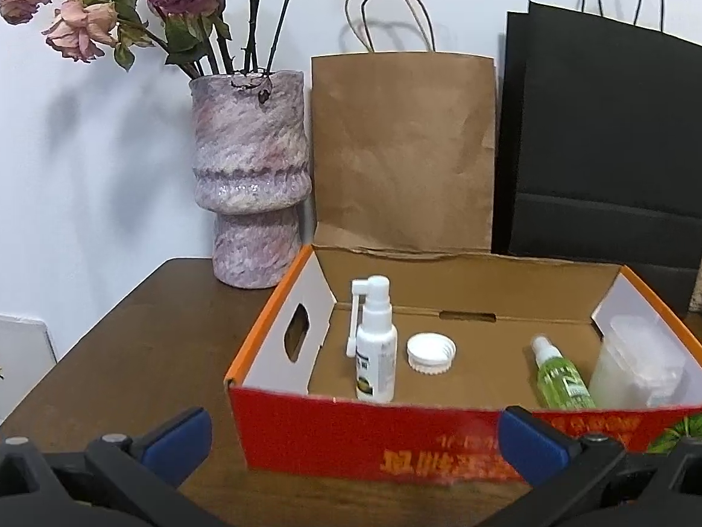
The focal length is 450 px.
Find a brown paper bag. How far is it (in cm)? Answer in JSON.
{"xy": [403, 126], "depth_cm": 46.2}
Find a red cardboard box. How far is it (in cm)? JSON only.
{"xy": [299, 415], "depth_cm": 24.1}
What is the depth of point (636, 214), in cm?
41.9
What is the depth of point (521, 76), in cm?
39.0
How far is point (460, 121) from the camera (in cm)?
45.1
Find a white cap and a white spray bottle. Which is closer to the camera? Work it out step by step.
White cap: pixel (430, 352), depth ≈ 37.4 cm
White spray bottle: pixel (373, 344), depth ≈ 30.9 cm
Depths: 30.9 < 37.4
Answer: white spray bottle
